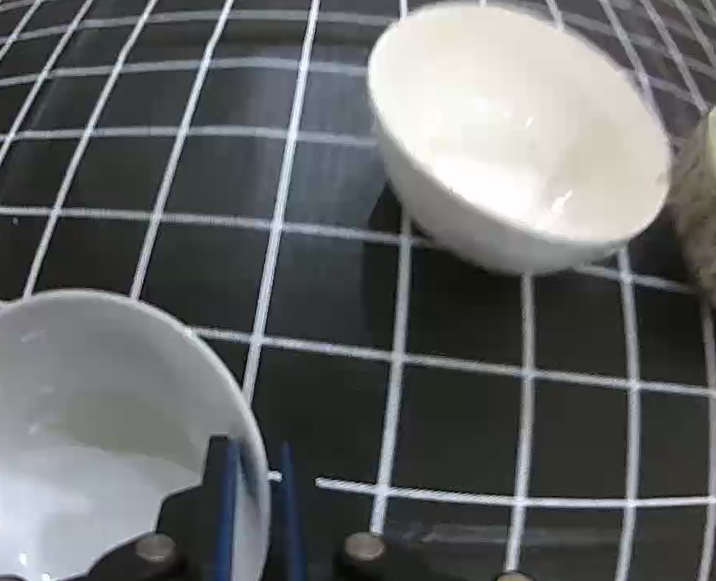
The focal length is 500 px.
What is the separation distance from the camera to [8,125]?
0.686ft

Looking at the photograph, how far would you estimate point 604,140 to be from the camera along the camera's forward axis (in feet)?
0.585

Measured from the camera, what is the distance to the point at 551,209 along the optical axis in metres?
0.200

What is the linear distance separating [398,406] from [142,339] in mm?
90

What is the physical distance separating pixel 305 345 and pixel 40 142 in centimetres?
17.1

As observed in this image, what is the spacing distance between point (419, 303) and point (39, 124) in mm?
209

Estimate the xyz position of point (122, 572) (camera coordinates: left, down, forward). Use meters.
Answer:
(0.035, 0.044, 0.061)

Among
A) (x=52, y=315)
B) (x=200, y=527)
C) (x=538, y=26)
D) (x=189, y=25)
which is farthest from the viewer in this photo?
(x=189, y=25)

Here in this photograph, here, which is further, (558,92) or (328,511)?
(558,92)

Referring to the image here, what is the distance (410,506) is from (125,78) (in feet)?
0.785

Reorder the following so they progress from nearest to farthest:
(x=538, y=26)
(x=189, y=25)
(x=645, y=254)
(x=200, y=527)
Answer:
(x=200, y=527)
(x=538, y=26)
(x=645, y=254)
(x=189, y=25)

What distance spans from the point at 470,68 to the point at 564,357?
4.66 inches

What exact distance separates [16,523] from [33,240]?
125 millimetres

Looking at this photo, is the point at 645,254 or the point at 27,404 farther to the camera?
the point at 645,254

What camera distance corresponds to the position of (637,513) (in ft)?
0.521

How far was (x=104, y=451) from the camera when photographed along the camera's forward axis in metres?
0.130

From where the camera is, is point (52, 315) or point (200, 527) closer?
point (200, 527)

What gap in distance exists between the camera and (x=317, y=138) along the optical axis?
21.1cm

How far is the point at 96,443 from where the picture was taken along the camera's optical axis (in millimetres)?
129

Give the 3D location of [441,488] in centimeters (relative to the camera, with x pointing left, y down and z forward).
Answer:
(-3.1, 6.6, 15.9)

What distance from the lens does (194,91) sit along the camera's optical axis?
22.0 cm

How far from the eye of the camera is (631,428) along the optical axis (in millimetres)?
172

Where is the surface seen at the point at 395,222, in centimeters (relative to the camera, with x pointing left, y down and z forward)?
(-1.5, -2.7, 19.7)
